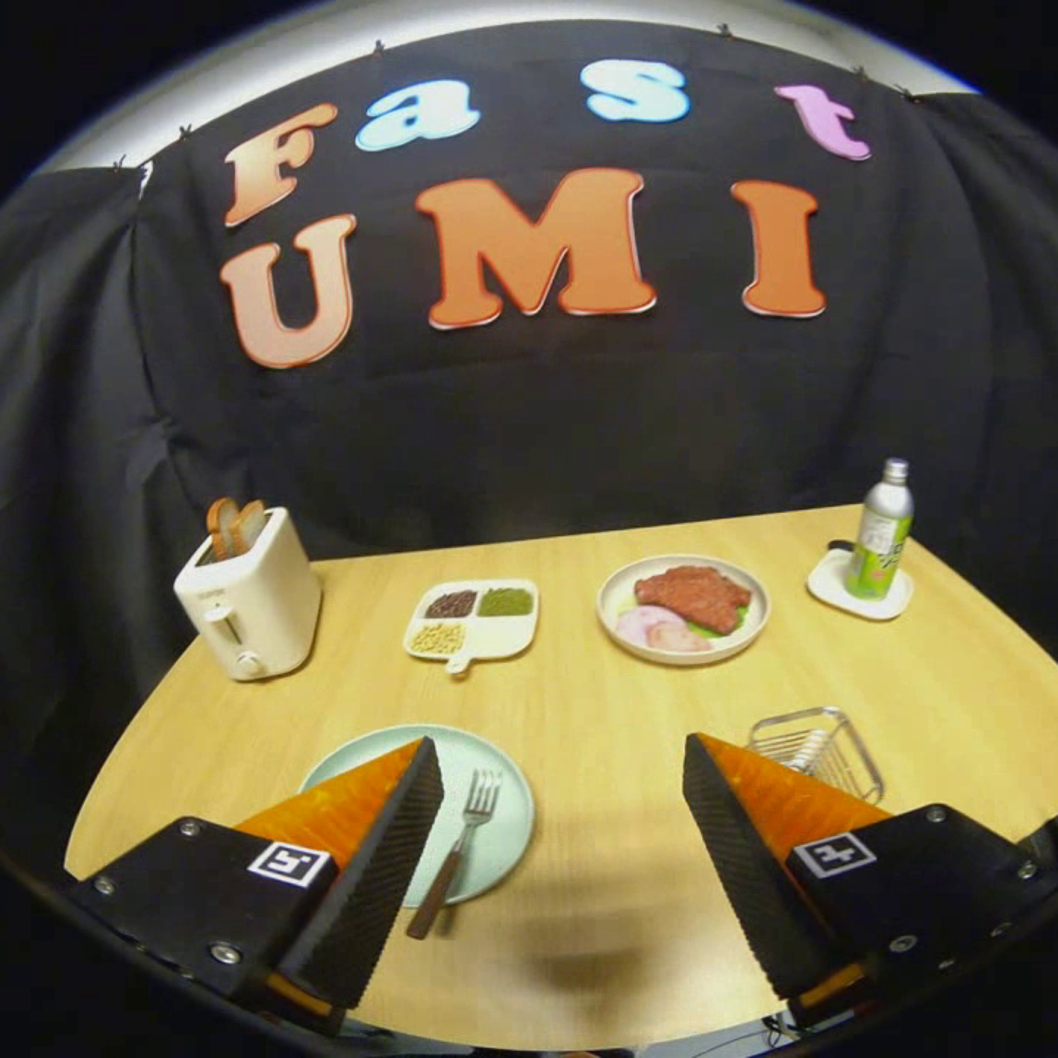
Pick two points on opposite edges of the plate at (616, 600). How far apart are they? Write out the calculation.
Physical size: about 20.2 cm
Edges: (597, 609), (769, 609)
Size in the image = 769 - 597 = 172 px
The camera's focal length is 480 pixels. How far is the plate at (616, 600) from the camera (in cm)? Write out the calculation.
Distance = focal length * physical size / size in the image = 480 * 20.2 / 172 = 56.4 cm
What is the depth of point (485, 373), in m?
0.660
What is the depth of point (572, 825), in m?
0.305
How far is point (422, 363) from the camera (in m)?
0.644
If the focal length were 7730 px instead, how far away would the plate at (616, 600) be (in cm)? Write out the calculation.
Distance = focal length * physical size / size in the image = 7730 * 20.2 / 172 = 907.8 cm
